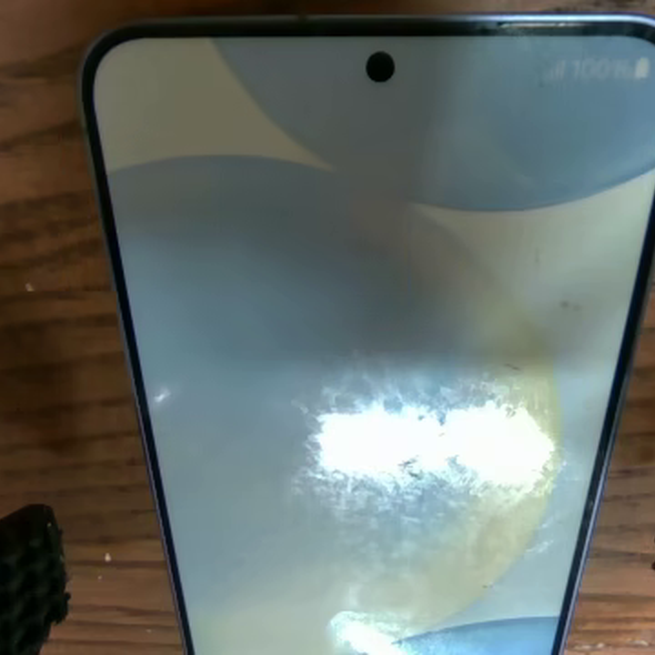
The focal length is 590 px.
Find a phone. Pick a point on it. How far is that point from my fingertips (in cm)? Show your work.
Where the fingertips would meet: at (345, 537), depth ≈ 9.5 cm
Phone: at (382, 181), depth ≈ 7.6 cm
Forward = object depth - fingertip depth = 7.6 - 9.5 = -1.9 cm
Right of the fingertips ≈ 0.5 cm
Down from the fingertips ≈ -5.3 cm
Straight-line distance = sqrt(forward^2 + right^2 + down^2) = sqrt((-1.9)^2 + 0.5^2 + (-5.3)^2) = 5.7 cm
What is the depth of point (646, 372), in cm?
9.8
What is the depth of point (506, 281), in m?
0.082
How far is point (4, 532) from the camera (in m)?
0.083
